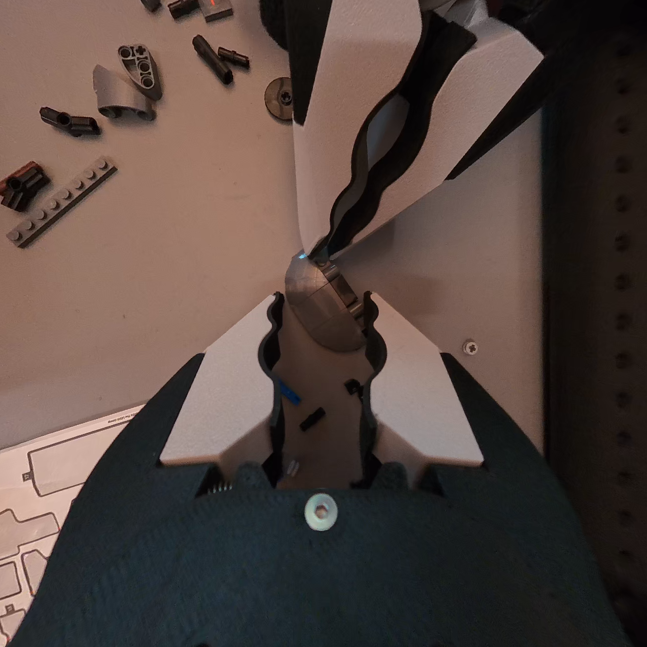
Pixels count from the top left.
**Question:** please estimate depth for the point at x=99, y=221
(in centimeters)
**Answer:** 14.6

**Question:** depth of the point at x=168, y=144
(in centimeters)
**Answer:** 15.0

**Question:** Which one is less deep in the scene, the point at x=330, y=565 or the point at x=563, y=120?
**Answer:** point at x=330, y=565

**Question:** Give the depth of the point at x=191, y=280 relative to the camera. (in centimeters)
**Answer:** 15.1

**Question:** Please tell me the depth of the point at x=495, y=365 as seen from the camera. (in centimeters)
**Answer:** 16.7

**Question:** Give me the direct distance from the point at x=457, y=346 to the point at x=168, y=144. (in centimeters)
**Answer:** 20.2

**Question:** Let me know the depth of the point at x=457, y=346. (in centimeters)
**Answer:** 16.5

